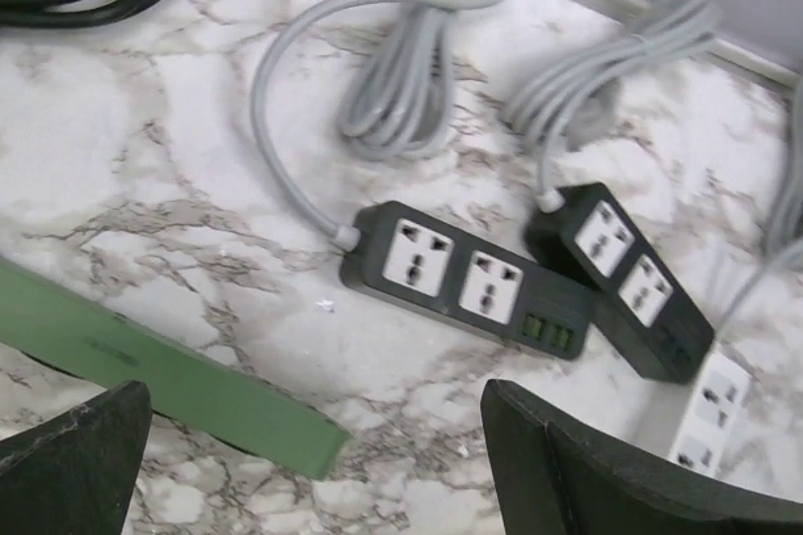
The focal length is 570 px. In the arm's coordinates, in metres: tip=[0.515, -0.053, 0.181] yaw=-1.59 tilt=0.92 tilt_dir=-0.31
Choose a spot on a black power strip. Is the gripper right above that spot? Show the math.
Black power strip: pixel (420, 262)
Where the gripper would land: (220, 355)
Error right in the image ≈ 0.102 m
Error up in the image ≈ 0.050 m
Image right, in the arm's axes = (cos(yaw), sin(yaw)) = (cos(-1.59), sin(-1.59)) = (-0.019, -1.000)
Image up, in the arm's axes = (-sin(yaw), cos(yaw)) = (1.000, -0.019)
Move = error right * image right + error up * image up = 0.102 * (-0.019, -1.000) + 0.050 * (1.000, -0.019) = (0.048, -0.103) m
Target = tip + move = (0.515, -0.053) + (0.048, -0.103) = (0.563, -0.156) m
Distance to move = sqrt(0.048^2 + (-0.103)^2) = 0.114 m
Lined up (within 0.02 m)? 0.114 >= 0.02, so no
